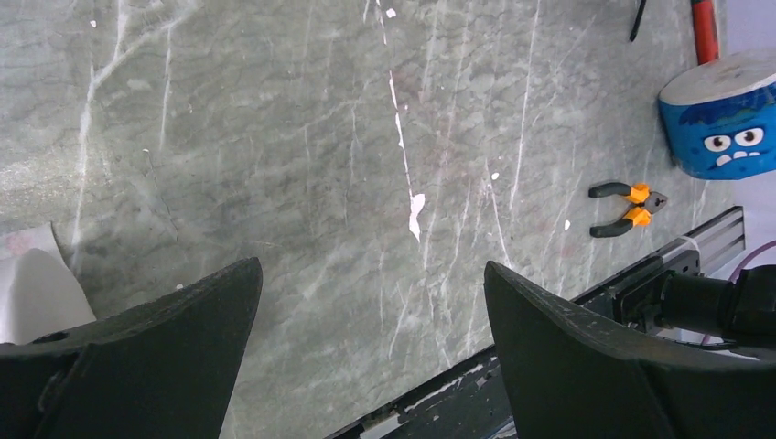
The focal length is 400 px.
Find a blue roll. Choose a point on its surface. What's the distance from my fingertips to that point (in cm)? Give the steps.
Where the fingertips would meet: pixel (370, 268), depth: about 14.9 cm
Blue roll: pixel (717, 100), depth: about 39.5 cm
Forward = object depth - fingertip depth = 39.5 - 14.9 = 24.6 cm
Right of the fingertips: about 34.1 cm
Down from the fingertips: about -14.1 cm
Distance = sqrt(forward^2 + right^2 + down^2) = sqrt(24.6^2 + 34.1^2 + (-14.1)^2) = 44.3 cm
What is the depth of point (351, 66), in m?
0.244
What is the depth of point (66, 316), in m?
0.164
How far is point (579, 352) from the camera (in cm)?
7.8
